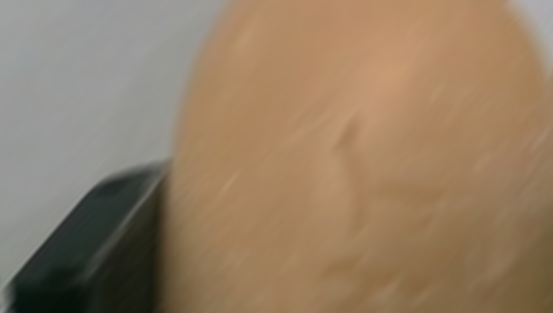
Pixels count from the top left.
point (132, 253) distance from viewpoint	85 millimeters
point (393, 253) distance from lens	79 millimeters
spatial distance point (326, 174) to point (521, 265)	28 millimeters
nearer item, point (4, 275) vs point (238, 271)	point (238, 271)
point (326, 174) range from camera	83 millimeters
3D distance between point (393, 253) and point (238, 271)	20 millimeters
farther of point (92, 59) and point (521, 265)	point (92, 59)
